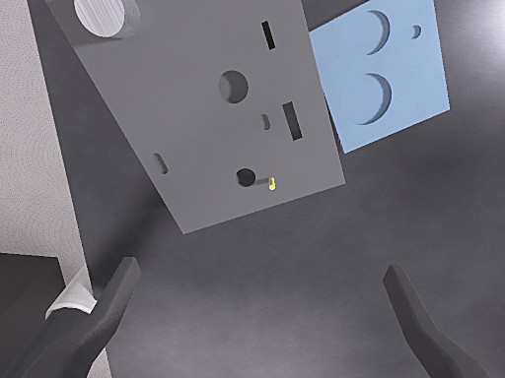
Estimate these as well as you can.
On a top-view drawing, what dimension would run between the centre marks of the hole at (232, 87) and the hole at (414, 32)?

18 cm

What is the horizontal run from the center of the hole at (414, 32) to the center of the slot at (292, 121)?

14 cm

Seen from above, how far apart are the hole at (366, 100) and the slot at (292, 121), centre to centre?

9 cm

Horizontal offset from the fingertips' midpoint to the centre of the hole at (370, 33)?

15 cm

